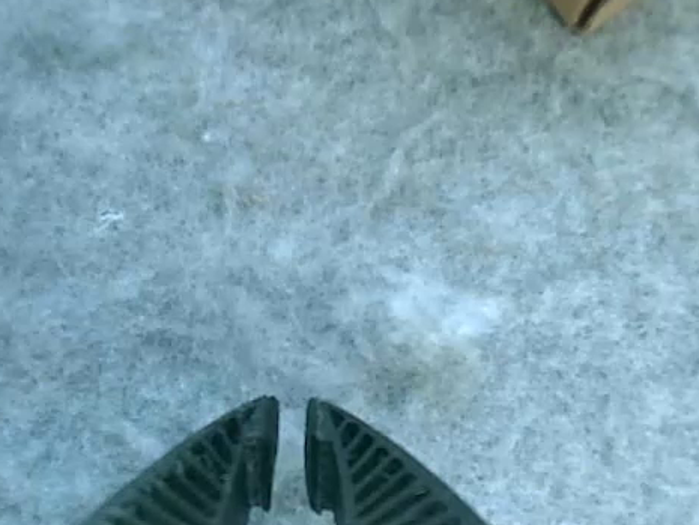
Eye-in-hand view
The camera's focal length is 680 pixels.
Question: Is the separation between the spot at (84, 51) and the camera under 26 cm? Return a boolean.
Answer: true

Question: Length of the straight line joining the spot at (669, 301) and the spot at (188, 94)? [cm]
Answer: 10.8 cm

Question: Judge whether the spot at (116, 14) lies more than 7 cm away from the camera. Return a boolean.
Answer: true

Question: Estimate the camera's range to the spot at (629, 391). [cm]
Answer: 13.5 cm

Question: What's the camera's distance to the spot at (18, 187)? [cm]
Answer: 14.2 cm

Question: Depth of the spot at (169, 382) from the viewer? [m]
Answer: 0.135 m

